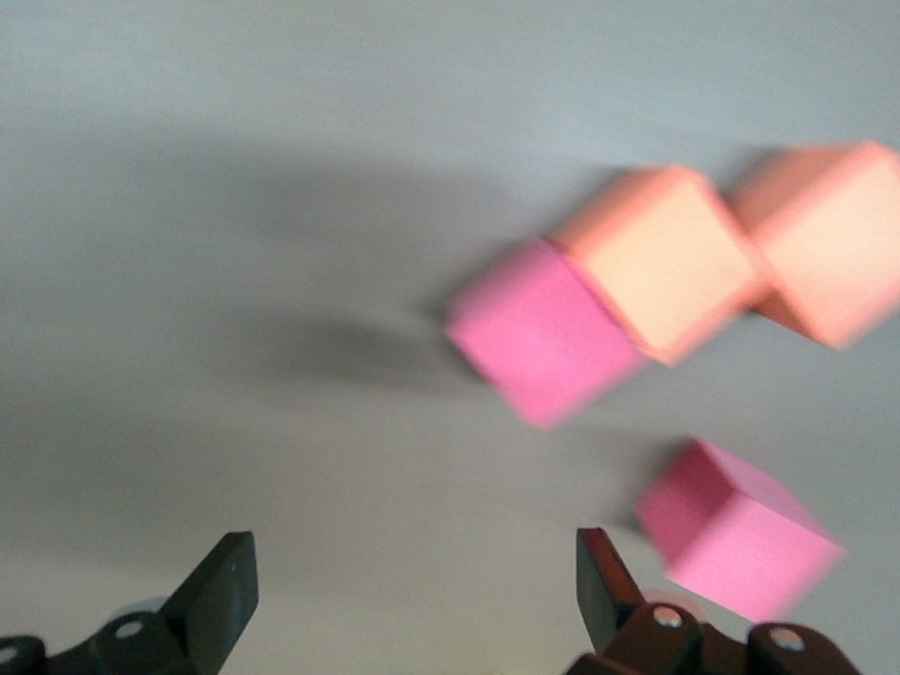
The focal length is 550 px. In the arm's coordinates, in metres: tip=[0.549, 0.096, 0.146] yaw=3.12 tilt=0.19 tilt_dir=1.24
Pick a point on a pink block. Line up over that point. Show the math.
Pink block: at (529, 324)
Spot straight below the gripper: (446, 368)
Error right in the image ≈ 0.040 m
Error up in the image ≈ 0.042 m
Image right, in the arm's axes = (cos(yaw), sin(yaw)) = (cos(3.12), sin(3.12)) = (-1.000, 0.022)
Image up, in the arm's axes = (-sin(yaw), cos(yaw)) = (-0.022, -1.000)
Move = error right × image right + error up × image up = 0.040 × (-1.000, 0.022) + 0.042 × (-0.022, -1.000) = (-0.041, -0.041) m
New position = tip + move = (0.549, 0.096) + (-0.041, -0.041) = (0.508, 0.055) m
Distance to move = √((-0.041)² + (-0.041)²) = 0.058 m
Lined up before the move (within 0.02 m)? 0.058 ≥ 0.02, so no
